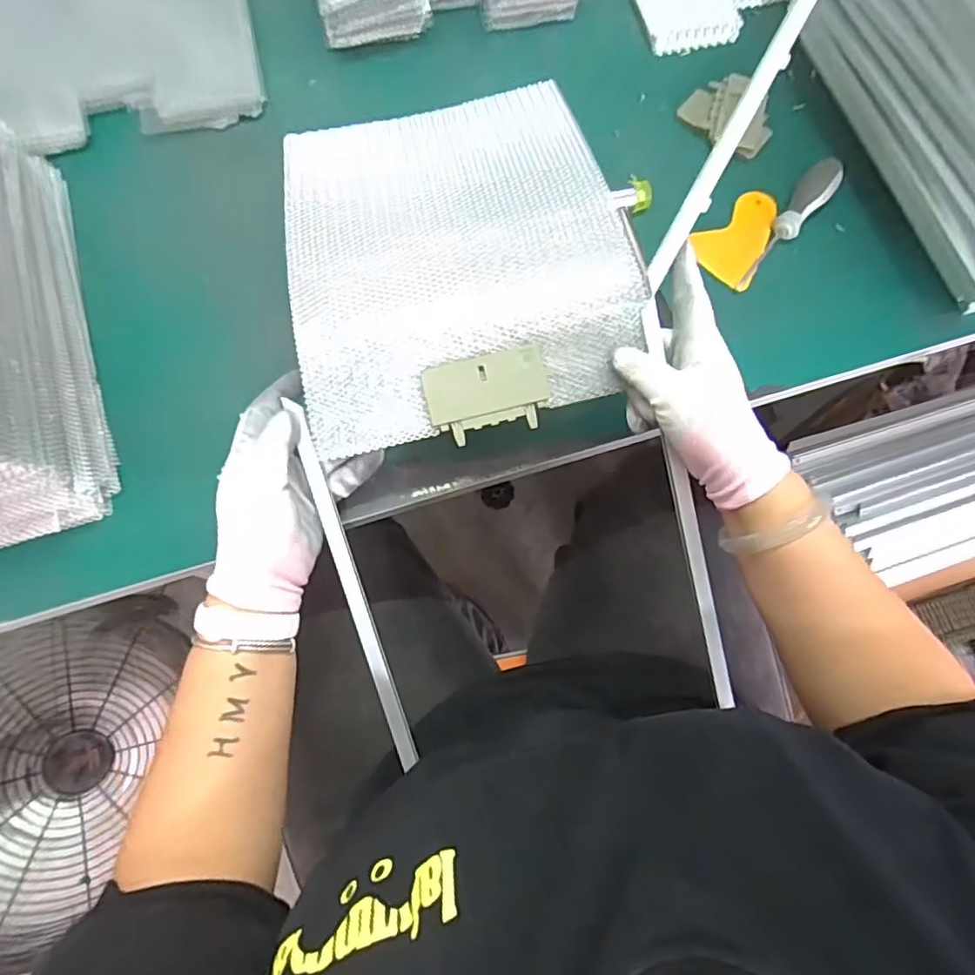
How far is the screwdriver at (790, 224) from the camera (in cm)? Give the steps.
Edges: (843, 166), (735, 286)
True size parallel to the image plane ≈ 14.4 cm
Size in pixels = √((843 − 735)² + (286 − 166)²) = 161 px
Focal length ≈ 610 px
Depth = focal length × true size ÷ size in pixels = 610 × 14.4 ÷ 161 = 54.6 cm
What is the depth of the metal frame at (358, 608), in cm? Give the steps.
Edges: (290, 400), (413, 766)
True size parallel to the image plane ≈ 28.7 cm
Size in pixels = √((413 − 290)² + (766 − 400)²) = 386 px
Depth = focal length × true size ÷ size in pixels = 610 × 28.7 ÷ 386 = 45.4 cm
